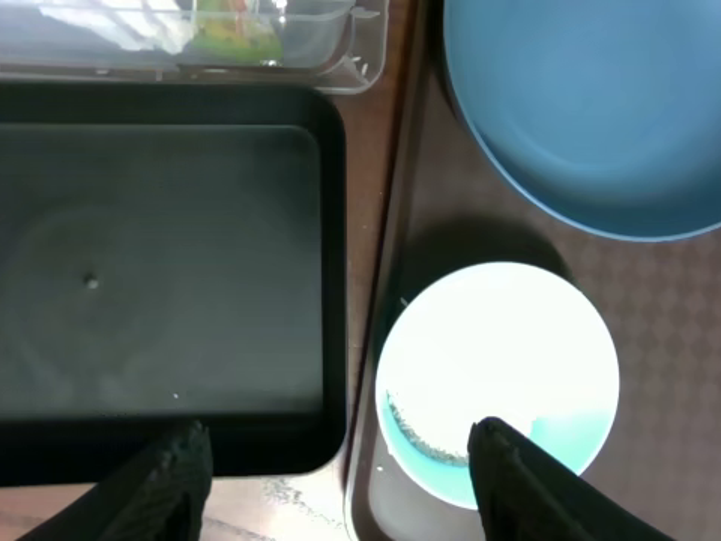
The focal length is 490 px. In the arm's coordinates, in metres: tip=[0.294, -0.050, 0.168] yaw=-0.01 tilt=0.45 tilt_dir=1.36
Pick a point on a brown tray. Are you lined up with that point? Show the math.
Brown tray: pixel (678, 292)
Where the gripper would land: (302, 327)
Offset right in the image ≈ 0.224 m
Offset up in the image ≈ 0.021 m
Image right, in the arm's axes = (cos(yaw), sin(yaw)) = (cos(-0.01), sin(-0.01)) = (1.000, -0.010)
Image up, in the arm's axes = (-sin(yaw), cos(yaw)) = (0.010, 1.000)
Move = offset right × image right + offset up × image up = 0.224 × (1.000, -0.010) + 0.021 × (0.010, 1.000) = (0.224, 0.019) m
Target = tip + move = (0.294, -0.050) + (0.224, 0.019) = (0.518, -0.031) m
Length of the move = √(0.224² + 0.019²) = 0.225 m
Lined up (within 0.02 m)? 0.225 ≥ 0.02, so no
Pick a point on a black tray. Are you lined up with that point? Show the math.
Black tray: pixel (99, 223)
Where the gripper would land: (302, 327)
Offset right in the image ≈ -0.110 m
Offset up in the image ≈ 0.056 m
Image right, in the arm's axes = (cos(yaw), sin(yaw)) = (cos(-0.01), sin(-0.01)) = (1.000, -0.010)
Image up, in the arm's axes = (-sin(yaw), cos(yaw)) = (0.010, 1.000)
Move = offset right × image right + offset up × image up = -0.110 × (1.000, -0.010) + 0.056 × (0.010, 1.000) = (-0.109, 0.057) m
Target = tip + move = (0.294, -0.050) + (-0.109, 0.057) = (0.185, 0.007) m
Length of the move = √((-0.109)² + 0.057²) = 0.123 m
Lined up (within 0.02 m)? 0.123 ≥ 0.02, so no
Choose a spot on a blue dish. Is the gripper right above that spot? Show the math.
Blue dish: pixel (634, 99)
Where the gripper would land: (302, 327)
Offset right in the image ≈ 0.190 m
Offset up in the image ≈ 0.133 m
Image right, in the arm's axes = (cos(yaw), sin(yaw)) = (cos(-0.01), sin(-0.01)) = (1.000, -0.010)
Image up, in the arm's axes = (-sin(yaw), cos(yaw)) = (0.010, 1.000)
Move = offset right × image right + offset up × image up = 0.190 × (1.000, -0.010) + 0.133 × (0.010, 1.000) = (0.191, 0.131) m
Target = tip + move = (0.294, -0.050) + (0.191, 0.131) = (0.485, 0.081) m
Length of the move = √(0.191² + 0.131²) = 0.232 m
Lined up (within 0.02 m)? 0.232 ≥ 0.02, so no
